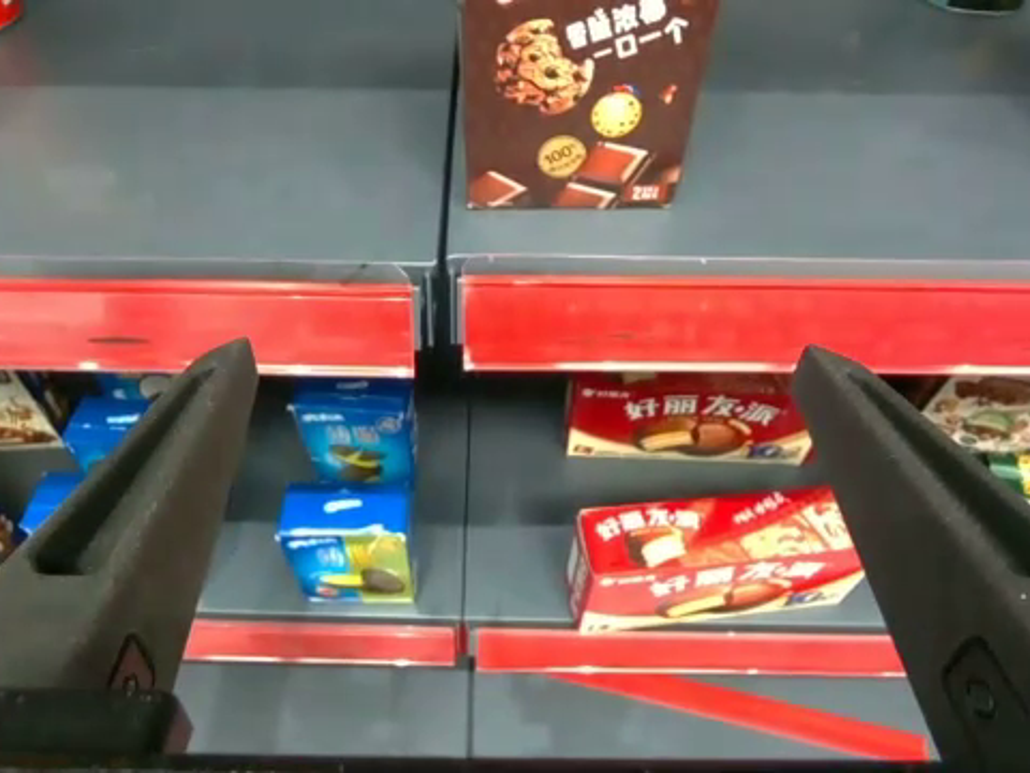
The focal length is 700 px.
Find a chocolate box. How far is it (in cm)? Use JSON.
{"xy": [584, 67], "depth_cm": 29.6}
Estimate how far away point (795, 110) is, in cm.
38.6
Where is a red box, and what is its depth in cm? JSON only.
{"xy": [719, 557], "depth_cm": 55.6}
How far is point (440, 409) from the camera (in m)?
0.778
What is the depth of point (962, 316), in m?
0.309
